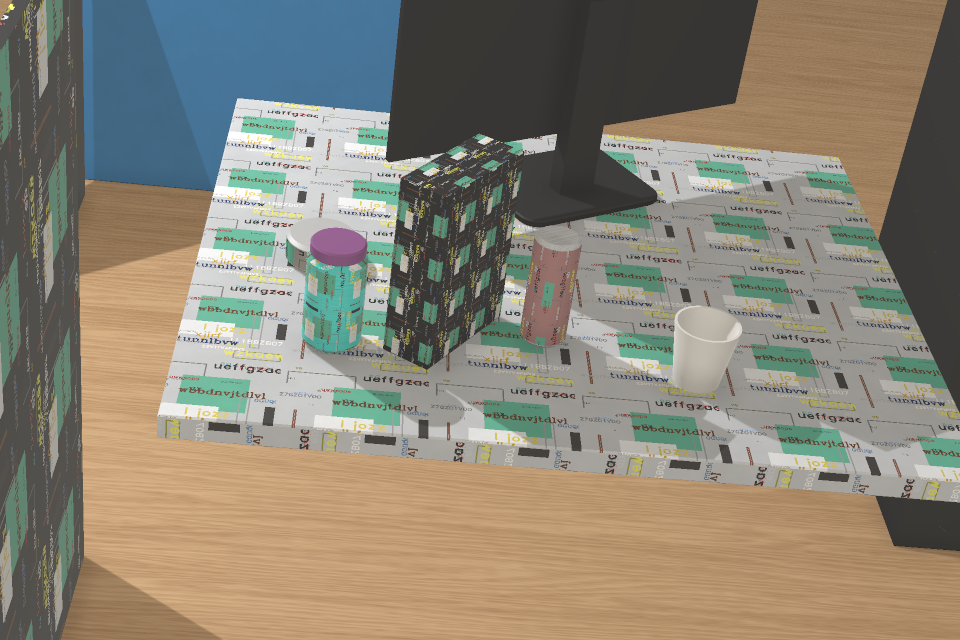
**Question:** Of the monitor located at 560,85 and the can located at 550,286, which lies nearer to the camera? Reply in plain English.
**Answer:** I'd say the can.

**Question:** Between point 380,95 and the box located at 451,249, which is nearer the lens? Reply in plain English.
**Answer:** The nearer one is the box located at 451,249.

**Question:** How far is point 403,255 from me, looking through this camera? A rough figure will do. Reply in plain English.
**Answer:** That's 1.7 m.

